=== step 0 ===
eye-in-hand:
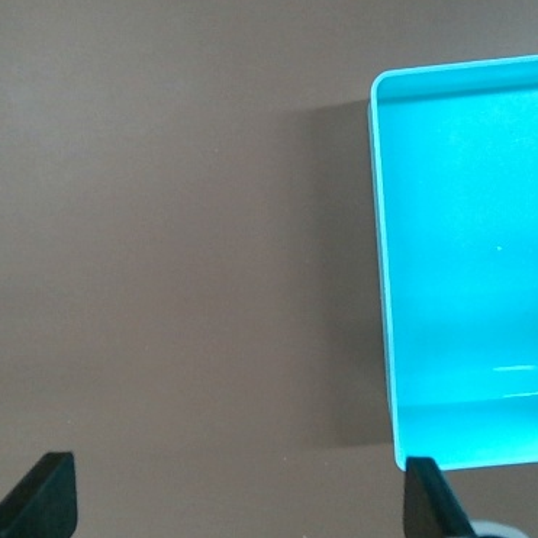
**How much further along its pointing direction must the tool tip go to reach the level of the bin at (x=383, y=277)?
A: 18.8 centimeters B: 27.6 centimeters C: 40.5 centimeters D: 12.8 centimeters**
B

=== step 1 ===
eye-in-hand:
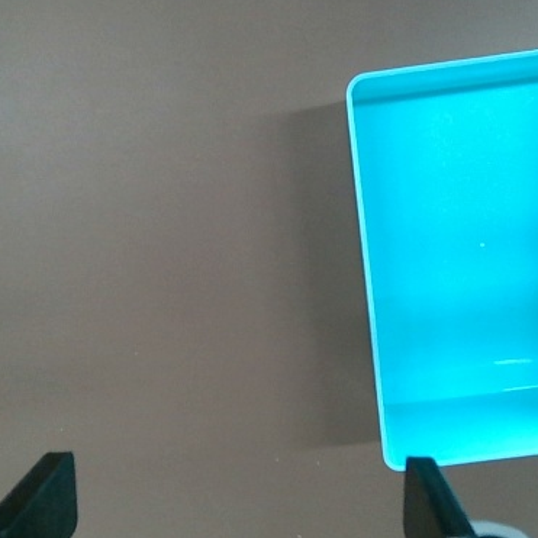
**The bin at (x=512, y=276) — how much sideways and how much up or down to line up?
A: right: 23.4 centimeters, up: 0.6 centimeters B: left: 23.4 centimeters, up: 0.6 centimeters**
A

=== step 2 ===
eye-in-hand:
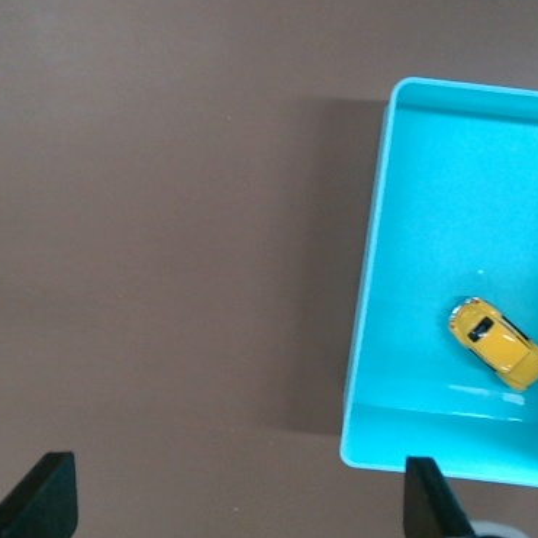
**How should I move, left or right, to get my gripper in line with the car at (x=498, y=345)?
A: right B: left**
A

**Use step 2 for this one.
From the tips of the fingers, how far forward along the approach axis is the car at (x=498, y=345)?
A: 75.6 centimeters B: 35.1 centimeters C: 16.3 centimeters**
B

